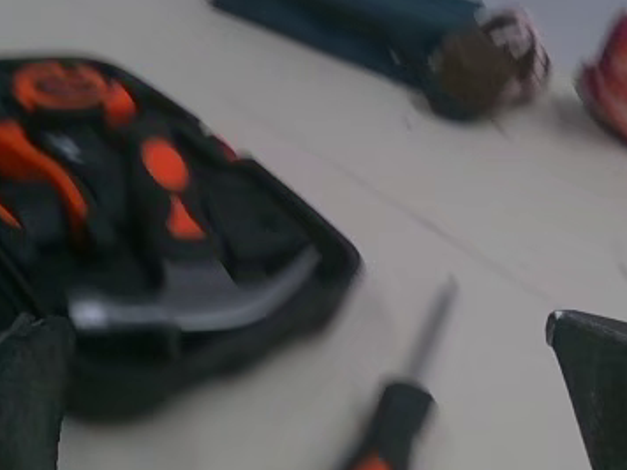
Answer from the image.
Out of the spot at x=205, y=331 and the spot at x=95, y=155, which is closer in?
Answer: spot at x=205, y=331
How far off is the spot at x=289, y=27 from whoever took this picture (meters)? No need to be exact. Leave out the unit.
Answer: 0.60
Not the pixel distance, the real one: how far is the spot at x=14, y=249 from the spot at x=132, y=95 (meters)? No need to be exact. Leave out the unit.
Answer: 0.15
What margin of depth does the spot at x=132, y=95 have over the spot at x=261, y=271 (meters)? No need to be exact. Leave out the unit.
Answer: 0.10
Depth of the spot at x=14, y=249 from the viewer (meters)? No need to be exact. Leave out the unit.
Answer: 0.25
